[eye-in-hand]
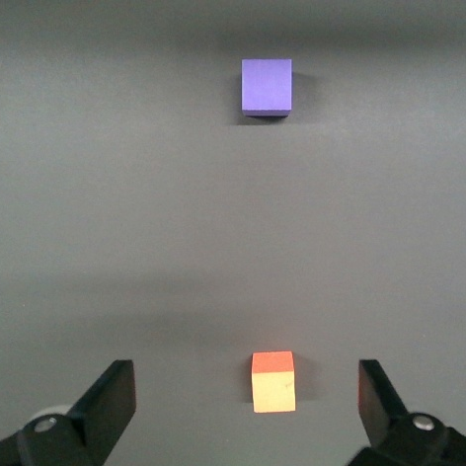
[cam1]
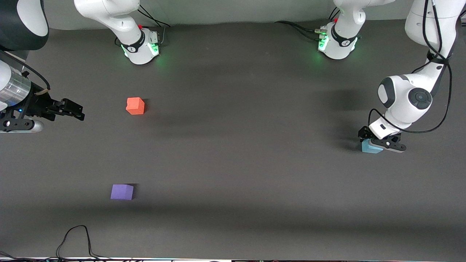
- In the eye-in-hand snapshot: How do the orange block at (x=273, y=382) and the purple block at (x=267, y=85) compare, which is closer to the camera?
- The purple block.
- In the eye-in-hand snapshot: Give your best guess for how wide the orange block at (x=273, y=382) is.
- Approximately 62 mm.
